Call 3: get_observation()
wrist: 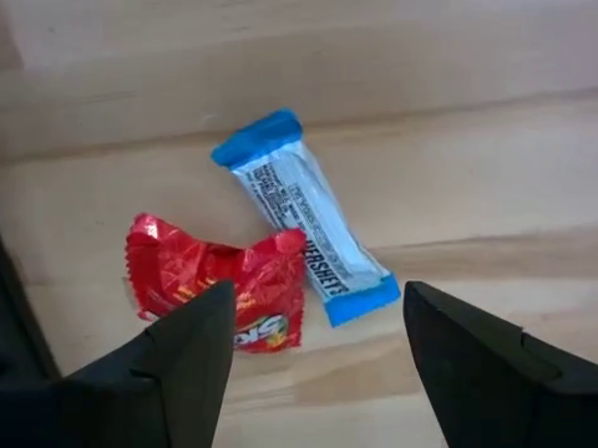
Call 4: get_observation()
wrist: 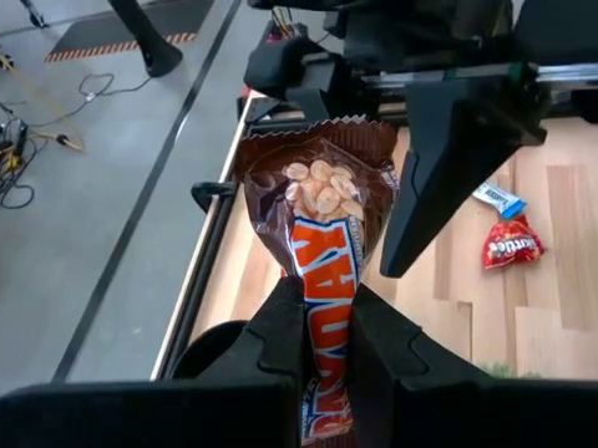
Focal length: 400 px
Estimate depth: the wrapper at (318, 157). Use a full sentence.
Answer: As far as I can tell, the wrapper at (318, 157) is 9.1 centimetres from the camera.
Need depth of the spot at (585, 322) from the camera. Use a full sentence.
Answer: The range from the camera to the spot at (585, 322) is 43.0 centimetres.
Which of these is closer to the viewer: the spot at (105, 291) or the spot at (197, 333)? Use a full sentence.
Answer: In this photo, of the spot at (105, 291) and the spot at (197, 333), the one closer to the camera is the spot at (197, 333).
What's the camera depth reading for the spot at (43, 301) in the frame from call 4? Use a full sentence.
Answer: The spot at (43, 301) in the frame from call 4 sits 184.4 centimetres from the camera.
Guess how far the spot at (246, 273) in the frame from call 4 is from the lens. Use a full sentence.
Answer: The range from the camera to the spot at (246, 273) in the frame from call 4 is 58.4 centimetres.
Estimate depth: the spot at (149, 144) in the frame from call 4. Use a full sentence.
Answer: The distance from the camera to the spot at (149, 144) in the frame from call 4 is 222.8 centimetres.
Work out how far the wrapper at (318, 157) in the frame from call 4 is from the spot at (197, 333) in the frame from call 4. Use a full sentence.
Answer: The Euclidean distance from the wrapper at (318, 157) in the frame from call 4 to the spot at (197, 333) in the frame from call 4 measures 51.7 centimetres.
